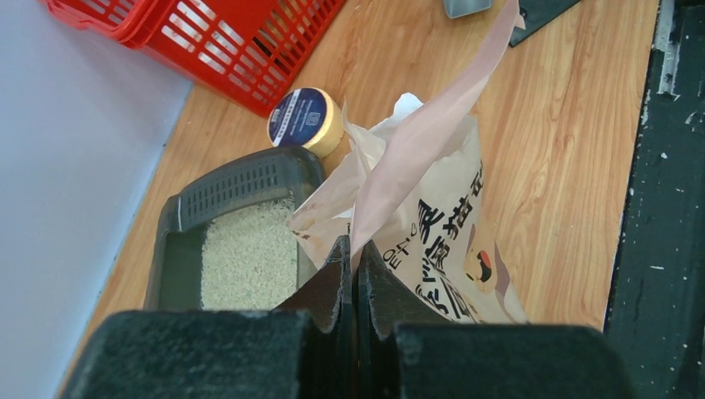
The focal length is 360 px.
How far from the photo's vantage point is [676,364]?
28.4cm

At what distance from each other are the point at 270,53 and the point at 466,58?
0.892 feet

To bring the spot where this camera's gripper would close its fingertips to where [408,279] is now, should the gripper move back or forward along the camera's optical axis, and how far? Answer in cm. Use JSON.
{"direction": "forward", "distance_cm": 2.2}

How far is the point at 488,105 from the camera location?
42.3 cm

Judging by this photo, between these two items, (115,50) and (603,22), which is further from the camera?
(115,50)

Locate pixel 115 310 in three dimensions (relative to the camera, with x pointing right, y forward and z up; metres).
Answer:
(-0.402, 0.589, -0.178)

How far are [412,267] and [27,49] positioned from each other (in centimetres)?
65.0

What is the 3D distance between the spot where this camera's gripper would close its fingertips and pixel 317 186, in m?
0.258

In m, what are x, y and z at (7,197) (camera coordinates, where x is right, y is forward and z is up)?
(-0.510, 0.515, 0.008)

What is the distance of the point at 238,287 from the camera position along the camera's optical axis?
48.4 cm

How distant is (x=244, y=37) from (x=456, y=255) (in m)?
0.404

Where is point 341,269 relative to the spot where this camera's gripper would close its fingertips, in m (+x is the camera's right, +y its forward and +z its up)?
(-0.004, -0.044, -0.002)

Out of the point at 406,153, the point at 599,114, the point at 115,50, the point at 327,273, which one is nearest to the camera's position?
the point at 327,273

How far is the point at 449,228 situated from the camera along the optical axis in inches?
8.68

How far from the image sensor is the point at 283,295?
0.453 metres

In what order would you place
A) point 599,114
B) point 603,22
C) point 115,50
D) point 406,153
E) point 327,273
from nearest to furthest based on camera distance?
1. point 327,273
2. point 406,153
3. point 599,114
4. point 603,22
5. point 115,50

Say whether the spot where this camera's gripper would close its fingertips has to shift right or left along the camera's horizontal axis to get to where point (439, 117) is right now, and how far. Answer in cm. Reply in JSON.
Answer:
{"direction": "right", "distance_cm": 2.9}

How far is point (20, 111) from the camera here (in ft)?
1.681

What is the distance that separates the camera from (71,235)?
0.591m

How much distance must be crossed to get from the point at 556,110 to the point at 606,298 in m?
0.199

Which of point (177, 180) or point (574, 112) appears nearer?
point (574, 112)

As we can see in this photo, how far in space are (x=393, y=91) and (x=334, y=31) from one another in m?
0.175

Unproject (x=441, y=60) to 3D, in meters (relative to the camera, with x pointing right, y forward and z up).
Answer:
(0.109, 0.471, 0.188)

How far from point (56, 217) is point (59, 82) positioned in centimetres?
21.0

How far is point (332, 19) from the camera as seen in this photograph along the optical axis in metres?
0.578

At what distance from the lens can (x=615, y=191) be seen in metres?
0.341

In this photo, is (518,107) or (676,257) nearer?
(676,257)
